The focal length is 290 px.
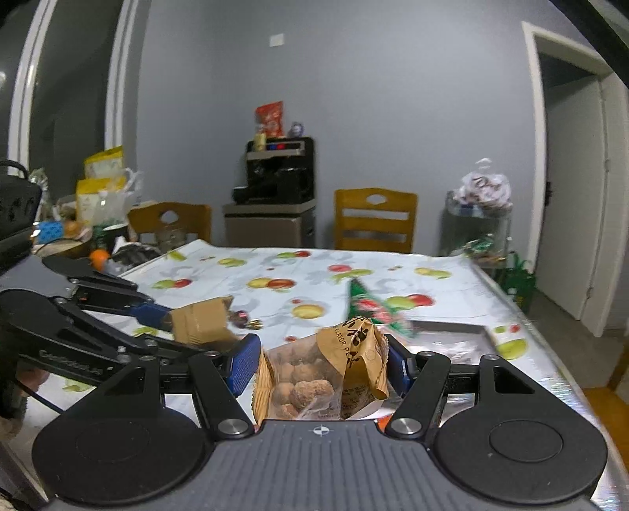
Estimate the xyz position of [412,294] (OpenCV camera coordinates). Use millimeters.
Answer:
(172, 46, 538)

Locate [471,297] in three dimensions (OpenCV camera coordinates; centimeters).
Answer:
(28.4, 5.2, 50.3)

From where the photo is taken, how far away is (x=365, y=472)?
0.04 m

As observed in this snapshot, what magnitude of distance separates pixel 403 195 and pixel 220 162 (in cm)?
113.0

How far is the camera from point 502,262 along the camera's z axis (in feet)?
4.29

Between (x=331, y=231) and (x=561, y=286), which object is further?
(x=561, y=286)

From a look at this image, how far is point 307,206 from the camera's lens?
1.46 m

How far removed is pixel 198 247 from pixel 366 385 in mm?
848

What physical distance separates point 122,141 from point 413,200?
1.49 m

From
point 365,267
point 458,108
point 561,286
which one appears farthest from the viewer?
point 561,286

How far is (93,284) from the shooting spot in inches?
6.44

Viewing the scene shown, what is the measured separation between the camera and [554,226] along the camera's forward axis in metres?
2.05

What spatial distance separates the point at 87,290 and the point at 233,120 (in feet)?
5.79

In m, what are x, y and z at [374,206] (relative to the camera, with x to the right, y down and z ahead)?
(0.264, -0.320, 1.439)

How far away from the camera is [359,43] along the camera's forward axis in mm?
1299

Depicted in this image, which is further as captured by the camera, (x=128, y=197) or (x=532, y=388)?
(x=128, y=197)

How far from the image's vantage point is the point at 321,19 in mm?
1287

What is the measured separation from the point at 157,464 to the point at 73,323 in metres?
0.13

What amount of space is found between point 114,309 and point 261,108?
5.560ft

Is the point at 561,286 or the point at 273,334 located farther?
the point at 561,286

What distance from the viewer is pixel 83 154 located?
0.97 metres

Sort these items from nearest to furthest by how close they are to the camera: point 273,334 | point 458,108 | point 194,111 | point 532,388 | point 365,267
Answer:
point 532,388 → point 273,334 → point 365,267 → point 458,108 → point 194,111

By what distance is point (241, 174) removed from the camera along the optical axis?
1.68 metres
